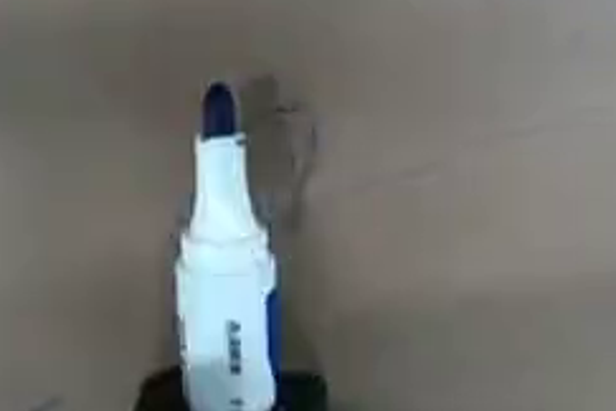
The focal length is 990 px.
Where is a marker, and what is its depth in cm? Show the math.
Position in the image: (226, 262)
Endpoints: (187, 383), (276, 380)
Size in pixels = sqrt((276 - 187)**2 + (383 - 380)**2) = 89 px
Real size ~ 1.3 cm
Distance from the camera = focal length * real size / size in pixels = 990 * 1.3 / 89 = 14.5 cm
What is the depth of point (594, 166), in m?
0.150
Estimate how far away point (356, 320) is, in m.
0.155
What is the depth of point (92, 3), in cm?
14.8
